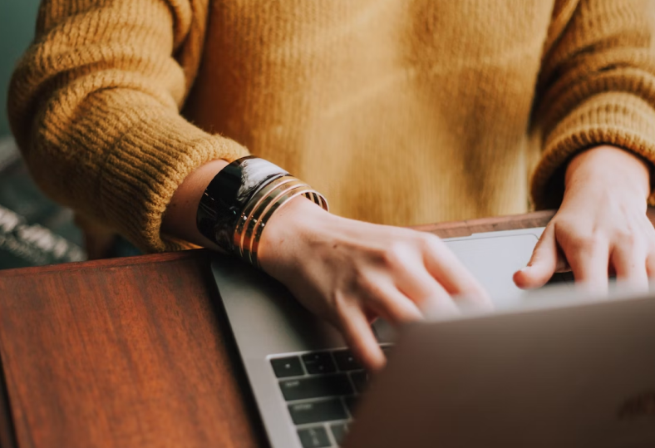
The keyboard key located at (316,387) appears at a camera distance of 48.1 cm.
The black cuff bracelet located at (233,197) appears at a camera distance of 56.3 cm.
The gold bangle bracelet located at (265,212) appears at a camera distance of 55.7 cm.
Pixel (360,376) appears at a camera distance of 49.2 cm.
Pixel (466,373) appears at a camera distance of 39.1 cm.
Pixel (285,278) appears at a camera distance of 53.9 cm.
